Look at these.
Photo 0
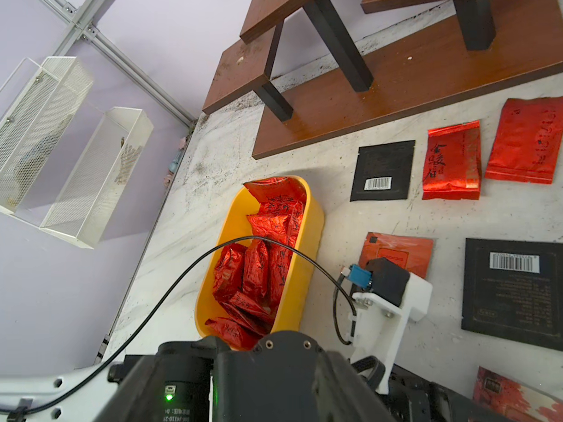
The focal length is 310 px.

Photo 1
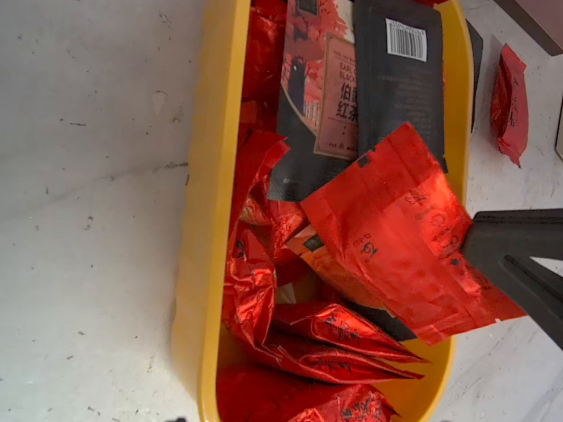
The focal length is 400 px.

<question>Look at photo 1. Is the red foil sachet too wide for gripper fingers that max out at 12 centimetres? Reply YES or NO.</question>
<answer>NO.</answer>
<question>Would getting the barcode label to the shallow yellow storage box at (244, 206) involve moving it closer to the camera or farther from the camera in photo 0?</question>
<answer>Farther.</answer>
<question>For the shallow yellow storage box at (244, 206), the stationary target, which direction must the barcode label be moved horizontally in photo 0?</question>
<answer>Left.</answer>
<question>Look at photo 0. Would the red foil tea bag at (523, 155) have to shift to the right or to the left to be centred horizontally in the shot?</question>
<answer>Left.</answer>
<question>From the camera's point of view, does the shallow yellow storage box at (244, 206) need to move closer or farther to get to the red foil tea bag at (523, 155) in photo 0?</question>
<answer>Closer.</answer>
